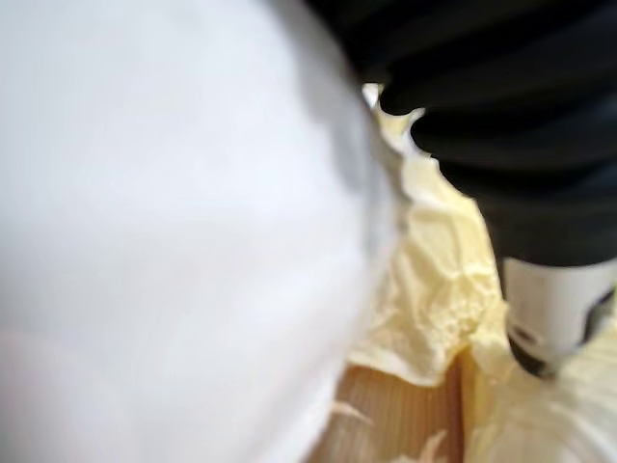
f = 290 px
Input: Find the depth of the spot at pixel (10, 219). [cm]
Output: 6.8 cm
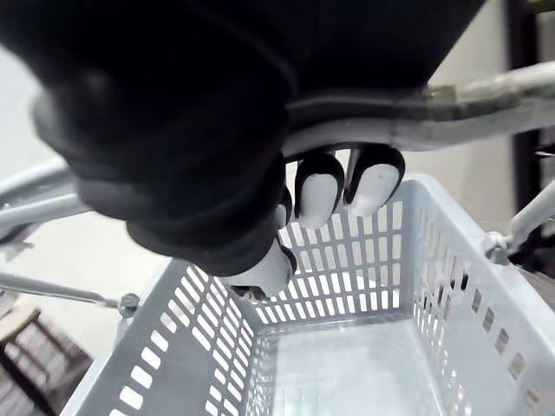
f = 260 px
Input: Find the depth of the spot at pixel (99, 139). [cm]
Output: 4.9 cm
